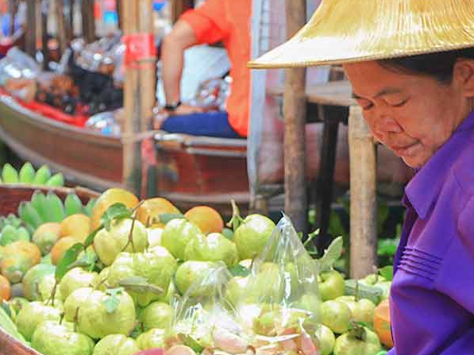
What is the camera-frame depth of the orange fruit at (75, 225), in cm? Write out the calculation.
Edges: (60, 227), (91, 227)
True size across the line of sight ≈ 11.4 cm
Size in the image = 91 - 60 = 31 px
Focal length ≈ 1050 px
Depth = focal length * true size / size in the image = 1050 * 11.4 / 31 = 386.1 cm
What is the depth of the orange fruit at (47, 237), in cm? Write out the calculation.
Edges: (46, 222), (46, 253)
True size across the line of sight ≈ 11.5 cm
Size in the image = 253 - 222 = 31 px
Depth = focal length * true size / size in the image = 1050 * 11.5 / 31 = 389.5 cm
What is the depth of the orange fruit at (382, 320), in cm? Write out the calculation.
Edges: (384, 299), (388, 347)
True size across the line of sight ≈ 12.9 cm
Size in the image = sqrt((388 - 384)^2 + (347 - 299)^2) = 48 px
Depth = focal length * true size / size in the image = 1050 * 12.9 / 48 = 282.2 cm
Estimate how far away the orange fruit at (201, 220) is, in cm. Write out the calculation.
Edges: (191, 207), (221, 232)
True size across the line of sight ≈ 13.0 cm
Size in the image = sqrt((221 - 191)^2 + (232 - 207)^2) = 39 px
Depth = focal length * true size / size in the image = 1050 * 13.0 / 39 = 350.0 cm
